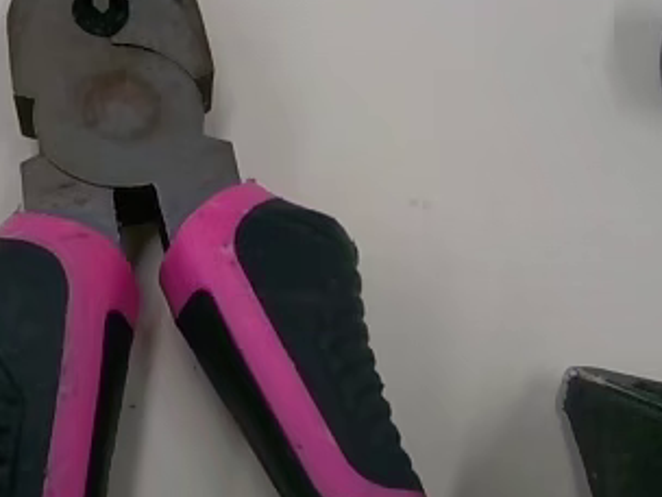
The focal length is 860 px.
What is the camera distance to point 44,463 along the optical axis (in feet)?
0.254

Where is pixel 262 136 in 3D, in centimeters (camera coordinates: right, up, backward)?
(-1.0, 1.6, -12.6)

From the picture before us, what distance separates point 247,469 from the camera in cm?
10.0

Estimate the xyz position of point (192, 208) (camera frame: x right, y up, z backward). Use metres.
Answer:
(-0.016, 0.005, -0.100)

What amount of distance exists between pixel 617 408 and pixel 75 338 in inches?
2.24

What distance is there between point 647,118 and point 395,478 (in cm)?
7.8

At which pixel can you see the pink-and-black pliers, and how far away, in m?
(83, 380), 0.083 m

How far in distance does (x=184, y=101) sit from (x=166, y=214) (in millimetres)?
16

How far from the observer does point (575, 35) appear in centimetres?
14.1

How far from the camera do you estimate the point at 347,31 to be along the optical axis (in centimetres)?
13.6

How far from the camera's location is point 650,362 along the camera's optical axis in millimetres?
115

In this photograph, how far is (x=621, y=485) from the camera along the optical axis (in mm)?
93

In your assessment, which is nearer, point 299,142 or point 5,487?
point 5,487

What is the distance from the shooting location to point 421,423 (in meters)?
0.107

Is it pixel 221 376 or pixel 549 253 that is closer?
pixel 221 376

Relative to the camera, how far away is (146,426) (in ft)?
0.334

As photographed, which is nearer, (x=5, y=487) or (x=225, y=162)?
(x=5, y=487)
